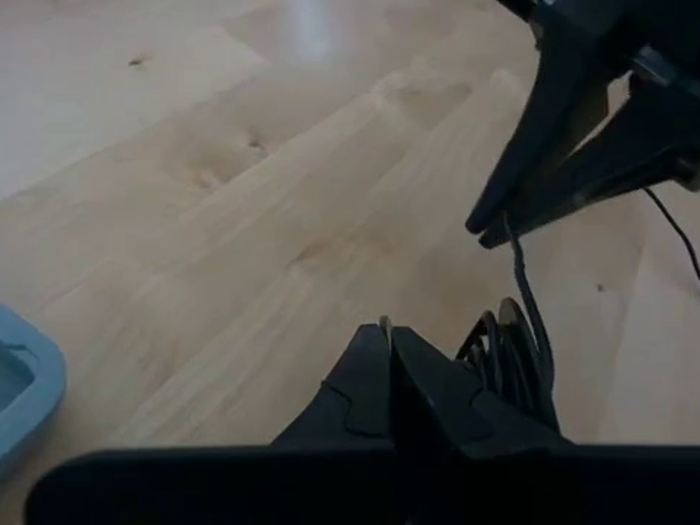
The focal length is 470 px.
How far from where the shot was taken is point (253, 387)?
148 millimetres

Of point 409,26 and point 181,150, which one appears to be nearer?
point 181,150

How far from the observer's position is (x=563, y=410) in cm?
17.8

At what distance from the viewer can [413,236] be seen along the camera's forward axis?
208mm

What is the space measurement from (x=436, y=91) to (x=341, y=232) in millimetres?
139

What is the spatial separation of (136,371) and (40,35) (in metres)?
0.17

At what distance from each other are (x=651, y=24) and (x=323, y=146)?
0.13m

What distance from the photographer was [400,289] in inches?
7.43

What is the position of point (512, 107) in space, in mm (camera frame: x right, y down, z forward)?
(104, -100, 302)

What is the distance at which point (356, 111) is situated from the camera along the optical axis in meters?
0.25

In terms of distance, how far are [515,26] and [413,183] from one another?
0.24m

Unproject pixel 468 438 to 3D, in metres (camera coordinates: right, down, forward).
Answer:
(0.015, 0.023, 0.060)

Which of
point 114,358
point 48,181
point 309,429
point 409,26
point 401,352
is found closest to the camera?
point 309,429

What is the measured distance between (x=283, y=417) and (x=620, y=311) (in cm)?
16.8

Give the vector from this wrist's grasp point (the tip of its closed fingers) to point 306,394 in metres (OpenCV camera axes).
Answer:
(-0.024, 0.023, 0.043)

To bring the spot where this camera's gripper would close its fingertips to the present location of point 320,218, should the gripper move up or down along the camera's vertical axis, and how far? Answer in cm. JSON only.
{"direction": "up", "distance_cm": 3.9}

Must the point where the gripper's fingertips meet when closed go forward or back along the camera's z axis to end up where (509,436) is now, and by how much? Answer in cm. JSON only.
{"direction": "back", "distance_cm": 5.0}

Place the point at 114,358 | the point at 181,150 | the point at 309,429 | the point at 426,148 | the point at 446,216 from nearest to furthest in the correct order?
the point at 309,429, the point at 114,358, the point at 181,150, the point at 446,216, the point at 426,148

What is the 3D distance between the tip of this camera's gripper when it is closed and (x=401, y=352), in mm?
20

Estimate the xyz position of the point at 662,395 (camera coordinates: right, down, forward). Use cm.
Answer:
(13.2, 5.6, 19.7)

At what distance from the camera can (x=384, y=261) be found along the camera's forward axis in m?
0.19

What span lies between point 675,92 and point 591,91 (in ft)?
0.09

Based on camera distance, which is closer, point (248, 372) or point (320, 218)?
point (248, 372)

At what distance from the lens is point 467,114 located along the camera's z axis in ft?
0.92

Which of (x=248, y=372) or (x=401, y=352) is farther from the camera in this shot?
(x=248, y=372)

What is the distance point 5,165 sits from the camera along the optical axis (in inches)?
6.63

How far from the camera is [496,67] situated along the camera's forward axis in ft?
1.07
